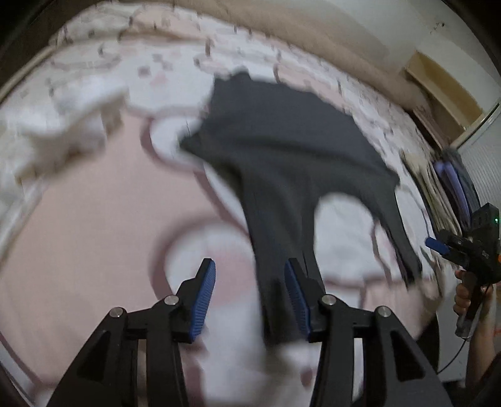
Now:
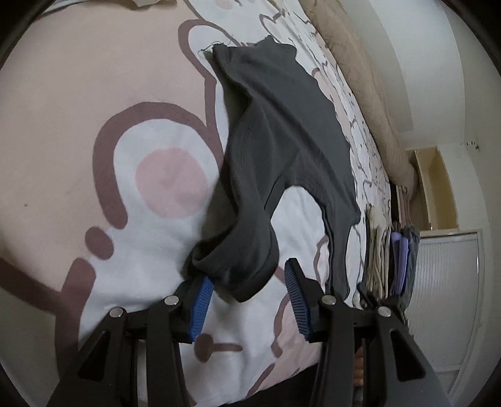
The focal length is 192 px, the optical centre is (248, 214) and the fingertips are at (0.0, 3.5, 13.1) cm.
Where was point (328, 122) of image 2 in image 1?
[317, 113]
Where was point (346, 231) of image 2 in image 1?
[392, 198]
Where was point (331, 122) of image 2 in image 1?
[320, 110]
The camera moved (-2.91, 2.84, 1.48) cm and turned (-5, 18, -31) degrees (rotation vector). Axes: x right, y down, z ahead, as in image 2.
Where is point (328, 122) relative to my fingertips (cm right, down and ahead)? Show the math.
Match in image 1: (317, 113)
Lens distortion: too large to triangulate
Estimated depth ≈ 24.9 cm
Right of the camera ≈ 12.1 cm
Down from the camera ≈ -13.8 cm
Offset = (right, down, depth) − fingertips = (12.1, -13.8, 24.9) − (0.0, 3.5, 13.1) = (12.1, -17.3, 11.8) cm
Between the fingers? no
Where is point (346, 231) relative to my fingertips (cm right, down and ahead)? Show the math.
Match in image 1: (392, 198)
Lens distortion: too large to triangulate
Estimated depth ≈ 28.8 cm
Right of the camera ≈ 16.2 cm
Down from the camera ≈ 2.9 cm
Offset = (right, down, depth) − fingertips = (16.2, 2.9, 28.8) − (0.0, 3.5, 13.1) = (16.2, -0.6, 15.7) cm
Between the fingers? no
